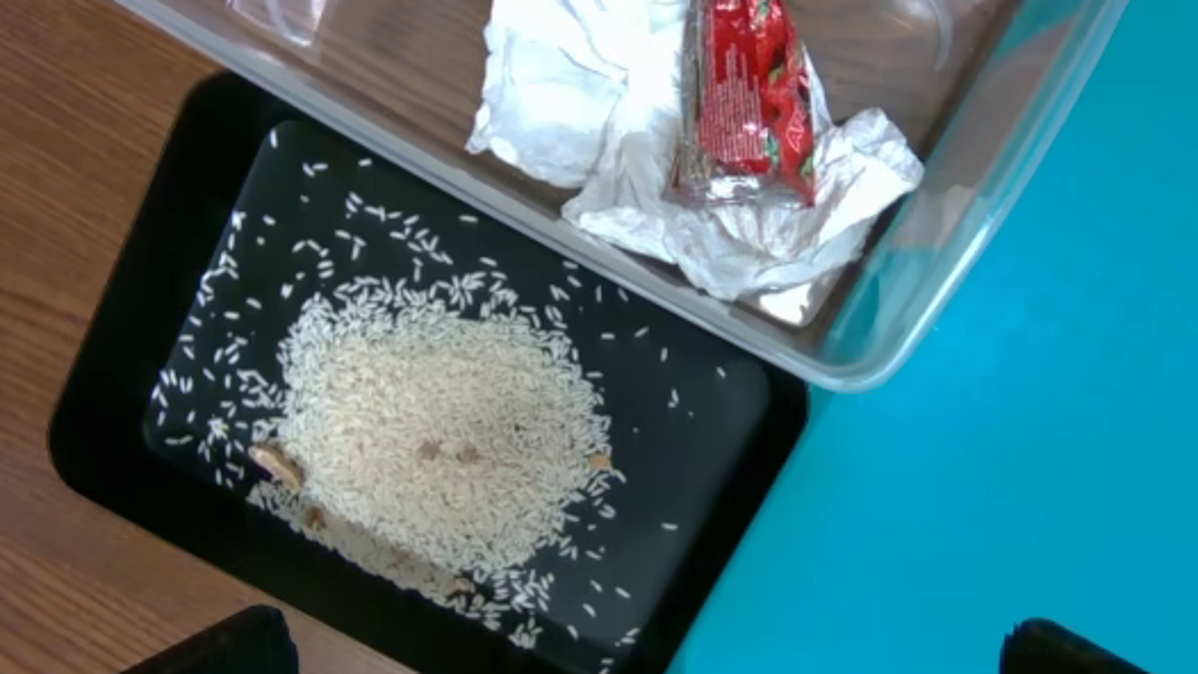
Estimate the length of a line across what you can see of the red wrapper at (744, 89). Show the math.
True size ≈ 4.8 cm
Opposite edges: (682, 89), (809, 89)
Apparent size = 809 − 682 = 127 px
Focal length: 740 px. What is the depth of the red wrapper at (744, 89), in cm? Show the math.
Distance from the camera = focal length × true size ÷ apparent size = 740 × 4.8 ÷ 127 = 28.0 cm
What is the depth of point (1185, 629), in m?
0.325
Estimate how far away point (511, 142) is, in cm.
29.2
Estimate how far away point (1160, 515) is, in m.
0.320
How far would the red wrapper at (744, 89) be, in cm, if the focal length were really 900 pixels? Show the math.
Distance from the camera = focal length × true size ÷ apparent size = 900 × 4.8 ÷ 127 = 34.0 cm
